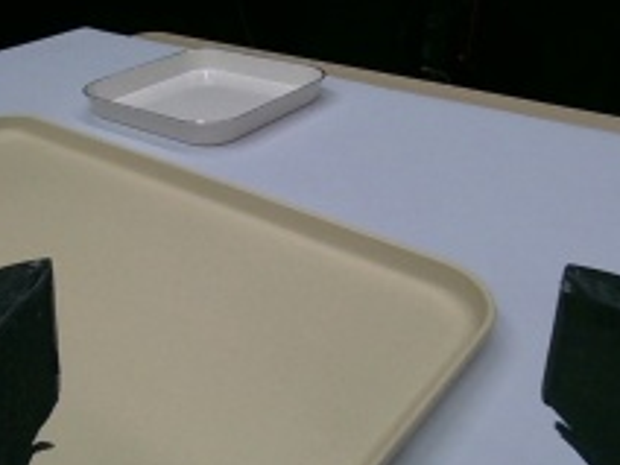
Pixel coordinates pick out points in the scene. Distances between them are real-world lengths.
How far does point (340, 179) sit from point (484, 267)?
0.363ft

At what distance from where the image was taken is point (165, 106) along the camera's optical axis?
0.49 metres

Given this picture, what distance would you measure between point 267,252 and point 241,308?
4.3 centimetres

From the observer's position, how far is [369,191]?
37.3cm

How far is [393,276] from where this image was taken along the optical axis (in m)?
0.29

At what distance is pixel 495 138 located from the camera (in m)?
0.43

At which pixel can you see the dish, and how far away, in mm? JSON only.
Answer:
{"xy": [206, 95], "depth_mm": 512}

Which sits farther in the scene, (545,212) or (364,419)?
(545,212)

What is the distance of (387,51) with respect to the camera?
5.485ft

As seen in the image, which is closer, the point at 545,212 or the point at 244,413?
the point at 244,413

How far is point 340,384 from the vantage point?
235 mm

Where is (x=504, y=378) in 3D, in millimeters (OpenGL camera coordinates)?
(72, -55, -245)

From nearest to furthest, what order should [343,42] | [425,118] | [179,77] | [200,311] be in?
[200,311]
[425,118]
[179,77]
[343,42]

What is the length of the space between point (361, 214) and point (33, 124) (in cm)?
24.5

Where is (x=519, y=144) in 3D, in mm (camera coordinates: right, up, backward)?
(133, 56, -428)

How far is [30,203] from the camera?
349 millimetres

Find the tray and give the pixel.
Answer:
(59,276)

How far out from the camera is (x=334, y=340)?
0.839ft

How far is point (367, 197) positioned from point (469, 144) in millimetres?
101
